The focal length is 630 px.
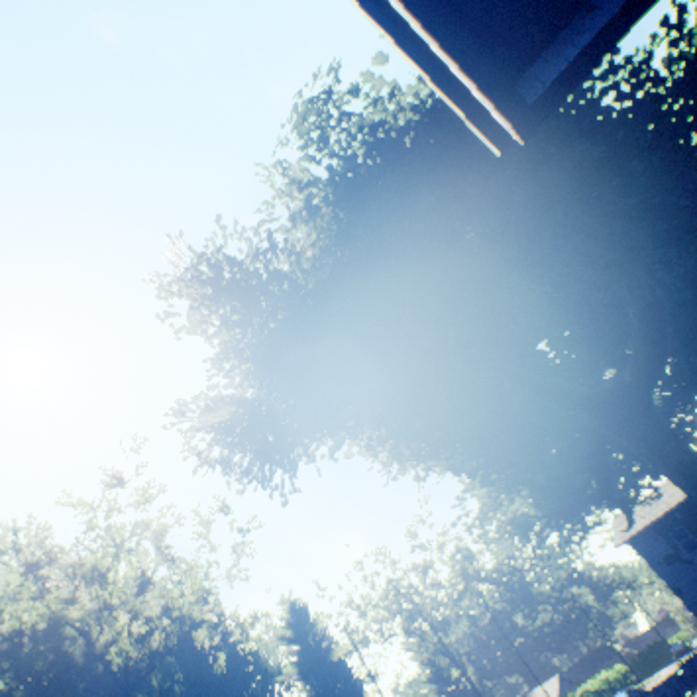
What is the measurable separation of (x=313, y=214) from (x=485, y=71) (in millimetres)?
23363

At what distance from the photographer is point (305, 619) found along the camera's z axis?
4818cm

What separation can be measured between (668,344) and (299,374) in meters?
14.1

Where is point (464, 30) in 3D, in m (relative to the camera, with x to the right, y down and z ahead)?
(0.41, -1.20, 2.57)

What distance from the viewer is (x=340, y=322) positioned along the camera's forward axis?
2584 centimetres

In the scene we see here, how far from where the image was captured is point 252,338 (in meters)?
27.0

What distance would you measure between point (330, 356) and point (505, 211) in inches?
328

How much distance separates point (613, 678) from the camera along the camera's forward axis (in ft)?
246

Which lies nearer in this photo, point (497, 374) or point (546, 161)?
point (546, 161)

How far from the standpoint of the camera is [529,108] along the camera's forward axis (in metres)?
2.82

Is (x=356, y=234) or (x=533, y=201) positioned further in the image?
(x=356, y=234)

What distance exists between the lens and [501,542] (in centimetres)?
3322

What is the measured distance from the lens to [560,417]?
30.8m

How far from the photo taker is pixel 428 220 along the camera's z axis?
2404cm

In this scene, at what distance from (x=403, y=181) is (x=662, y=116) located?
31.4 feet

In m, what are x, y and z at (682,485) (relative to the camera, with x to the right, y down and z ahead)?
(12.91, 5.59, 26.73)

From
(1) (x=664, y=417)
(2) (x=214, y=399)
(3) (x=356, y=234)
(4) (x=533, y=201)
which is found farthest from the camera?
(1) (x=664, y=417)

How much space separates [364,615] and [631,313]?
6224 centimetres

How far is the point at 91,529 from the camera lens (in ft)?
91.3

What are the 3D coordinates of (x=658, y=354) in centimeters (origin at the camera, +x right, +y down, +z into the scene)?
(1112, 36, 2505)

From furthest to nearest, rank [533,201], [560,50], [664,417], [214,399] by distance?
[664,417]
[214,399]
[533,201]
[560,50]

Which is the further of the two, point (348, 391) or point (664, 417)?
point (664, 417)

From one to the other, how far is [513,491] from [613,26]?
2929 cm
